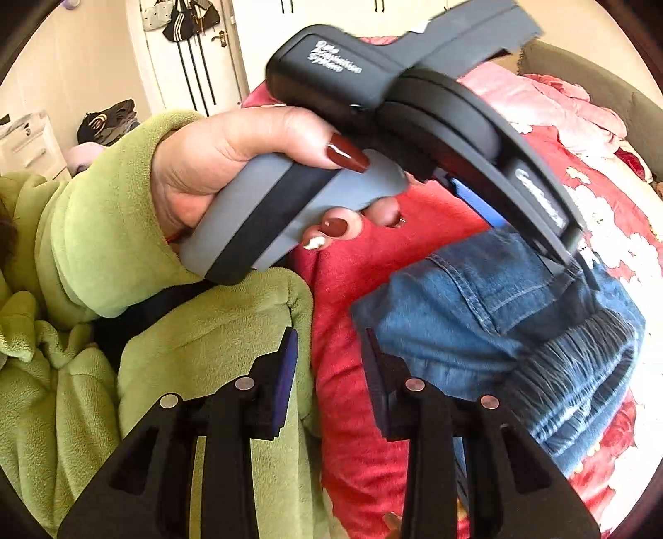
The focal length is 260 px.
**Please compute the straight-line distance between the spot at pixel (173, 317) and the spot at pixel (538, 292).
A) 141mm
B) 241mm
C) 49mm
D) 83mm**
B) 241mm

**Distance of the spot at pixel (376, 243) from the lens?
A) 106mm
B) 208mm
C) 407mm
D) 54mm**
B) 208mm

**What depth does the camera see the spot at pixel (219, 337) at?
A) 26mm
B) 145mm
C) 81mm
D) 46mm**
B) 145mm

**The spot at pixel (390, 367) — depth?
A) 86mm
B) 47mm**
A) 86mm

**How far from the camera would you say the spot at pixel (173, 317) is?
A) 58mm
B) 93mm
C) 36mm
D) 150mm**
D) 150mm

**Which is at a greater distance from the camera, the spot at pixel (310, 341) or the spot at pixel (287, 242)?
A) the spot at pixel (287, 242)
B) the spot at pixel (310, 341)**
B) the spot at pixel (310, 341)

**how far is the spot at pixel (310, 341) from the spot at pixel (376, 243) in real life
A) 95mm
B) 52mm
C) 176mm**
A) 95mm

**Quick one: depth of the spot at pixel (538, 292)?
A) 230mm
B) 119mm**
B) 119mm

